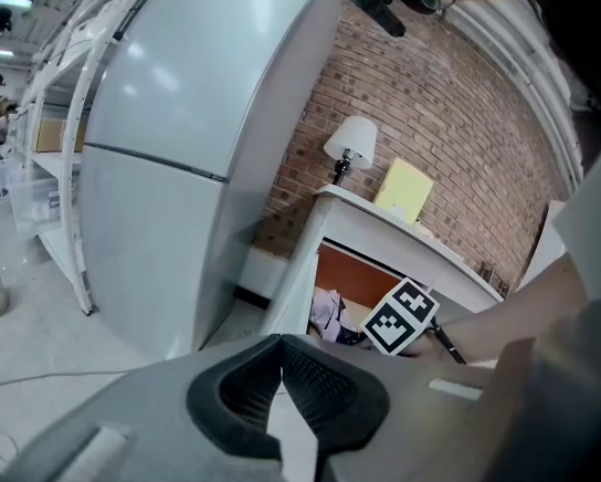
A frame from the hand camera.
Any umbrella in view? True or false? false
